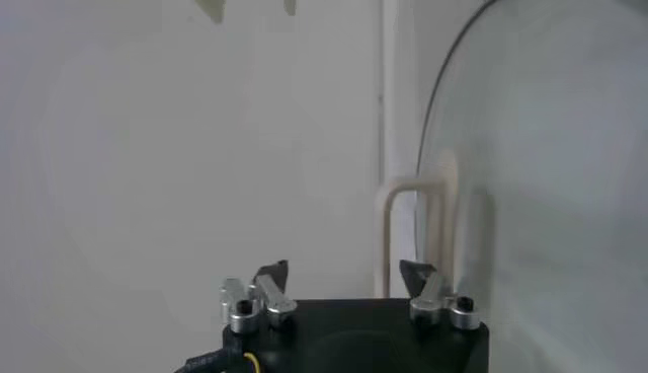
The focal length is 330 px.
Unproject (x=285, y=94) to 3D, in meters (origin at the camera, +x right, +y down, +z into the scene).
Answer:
(-0.071, -0.159, 0.559)

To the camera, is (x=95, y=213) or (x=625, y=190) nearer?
(x=625, y=190)

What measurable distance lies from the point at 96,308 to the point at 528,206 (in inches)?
29.04

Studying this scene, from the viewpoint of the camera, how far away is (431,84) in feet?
1.007

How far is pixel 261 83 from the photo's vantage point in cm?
55.7

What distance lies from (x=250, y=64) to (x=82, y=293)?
52.6 centimetres

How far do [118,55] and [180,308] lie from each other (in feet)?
1.503

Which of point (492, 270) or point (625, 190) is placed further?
point (492, 270)

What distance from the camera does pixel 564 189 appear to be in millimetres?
146

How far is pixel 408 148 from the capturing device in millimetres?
391

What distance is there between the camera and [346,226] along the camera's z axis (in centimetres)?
58.9

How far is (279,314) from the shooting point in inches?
6.04

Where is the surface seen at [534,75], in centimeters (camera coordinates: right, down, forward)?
(10.3, -5.7, 16.4)

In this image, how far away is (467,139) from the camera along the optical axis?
9.23 inches

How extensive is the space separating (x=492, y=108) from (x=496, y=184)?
4.6cm

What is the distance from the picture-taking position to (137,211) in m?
0.593

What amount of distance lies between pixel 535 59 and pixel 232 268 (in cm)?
56.1

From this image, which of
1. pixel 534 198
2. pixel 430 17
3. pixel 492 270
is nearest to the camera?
pixel 534 198

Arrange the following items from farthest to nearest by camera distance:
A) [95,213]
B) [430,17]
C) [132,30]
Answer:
[95,213] > [132,30] > [430,17]

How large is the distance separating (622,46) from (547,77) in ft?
0.120

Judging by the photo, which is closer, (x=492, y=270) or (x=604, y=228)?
(x=604, y=228)

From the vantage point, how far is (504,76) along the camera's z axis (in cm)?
18.8

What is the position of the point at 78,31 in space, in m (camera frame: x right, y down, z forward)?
(-0.411, -0.260, 0.543)
